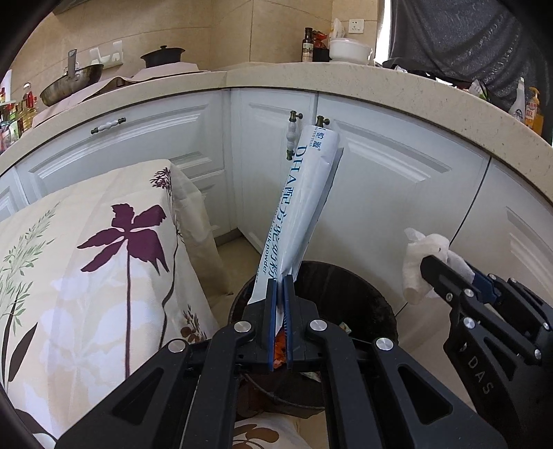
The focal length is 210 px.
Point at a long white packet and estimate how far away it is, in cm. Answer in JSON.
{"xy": [317, 156], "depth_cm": 11.8}
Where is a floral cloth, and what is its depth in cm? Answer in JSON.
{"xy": [110, 267], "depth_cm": 14.1}
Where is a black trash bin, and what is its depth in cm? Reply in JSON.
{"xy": [342, 296], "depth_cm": 39.6}
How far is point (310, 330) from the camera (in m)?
0.075
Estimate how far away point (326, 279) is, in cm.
40.3
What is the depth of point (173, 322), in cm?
16.4
